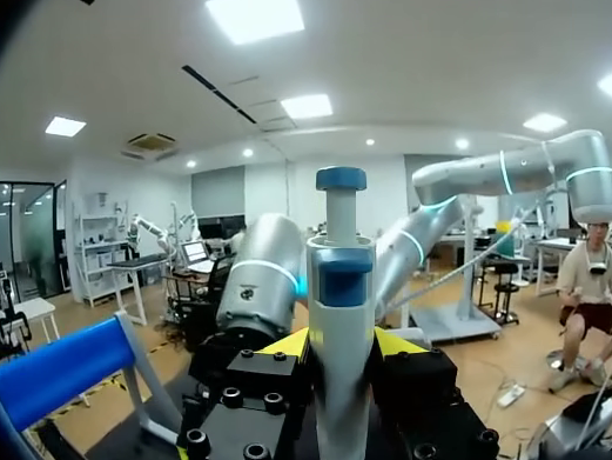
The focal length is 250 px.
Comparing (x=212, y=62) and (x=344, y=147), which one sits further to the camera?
(x=344, y=147)

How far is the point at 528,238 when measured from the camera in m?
2.963

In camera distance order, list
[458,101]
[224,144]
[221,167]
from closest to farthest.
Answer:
[458,101]
[224,144]
[221,167]

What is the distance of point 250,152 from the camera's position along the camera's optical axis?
4707mm

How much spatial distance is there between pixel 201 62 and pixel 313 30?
104.1 cm

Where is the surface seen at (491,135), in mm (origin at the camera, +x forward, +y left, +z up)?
(3236, -3169, 1706)

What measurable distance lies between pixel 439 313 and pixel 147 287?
4984 millimetres

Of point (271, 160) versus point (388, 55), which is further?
point (271, 160)

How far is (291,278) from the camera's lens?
0.321m

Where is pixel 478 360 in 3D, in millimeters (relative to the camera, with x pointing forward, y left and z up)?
(1416, -1328, -1042)

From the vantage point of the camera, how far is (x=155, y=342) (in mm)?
2075

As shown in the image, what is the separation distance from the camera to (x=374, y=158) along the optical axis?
5.113 meters

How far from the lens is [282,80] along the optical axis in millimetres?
2324

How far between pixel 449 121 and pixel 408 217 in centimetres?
379.0

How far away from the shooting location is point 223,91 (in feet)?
7.836

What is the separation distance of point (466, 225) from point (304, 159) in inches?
153.73

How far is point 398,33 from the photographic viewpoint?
1.457 metres

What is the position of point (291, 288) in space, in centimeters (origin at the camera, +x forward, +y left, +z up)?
(31.0, 1.9, -7.4)

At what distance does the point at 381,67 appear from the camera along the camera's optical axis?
2.038m

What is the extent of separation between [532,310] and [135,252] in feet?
21.927

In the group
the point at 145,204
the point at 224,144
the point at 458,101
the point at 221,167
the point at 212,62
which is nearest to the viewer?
the point at 212,62

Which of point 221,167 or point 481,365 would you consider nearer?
point 481,365

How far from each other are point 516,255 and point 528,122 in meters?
2.492
